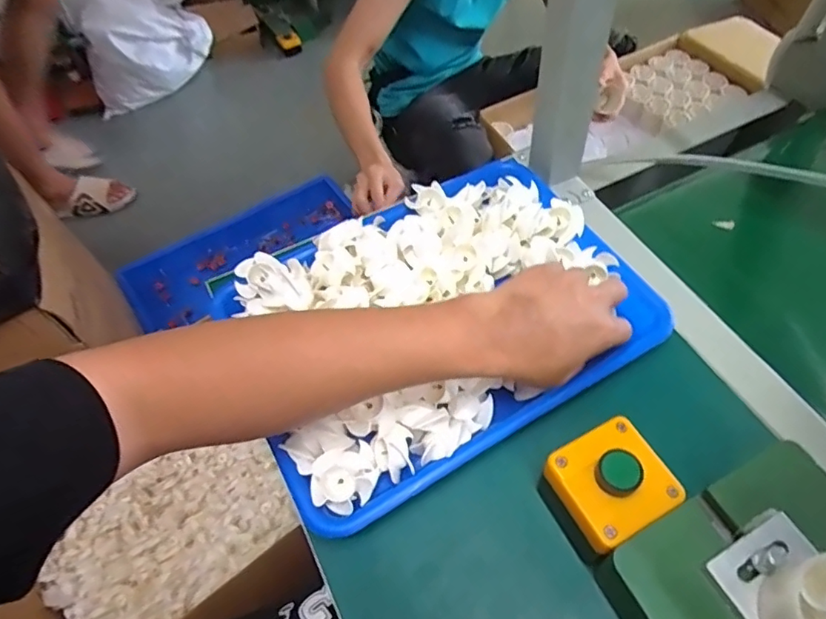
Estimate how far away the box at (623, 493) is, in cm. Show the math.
Opposite edges: (580, 436), (643, 528)
True size ≈ 7.7 cm
Size in the image = √((643 - 580)² + (528 - 436)²) = 112 px
Focal length ≈ 540 px
Distance = focal length × true size / size in the image = 540 × 7.7 / 112 = 37.1 cm
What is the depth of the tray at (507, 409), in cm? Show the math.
Opposite edges: (280, 474), (659, 293)
True size ≈ 35.5 cm
Size in the image = √((659 - 280)² + (474 - 293)²) = 420 px
Distance = focal length × true size / size in the image = 540 × 35.5 / 420 = 45.6 cm
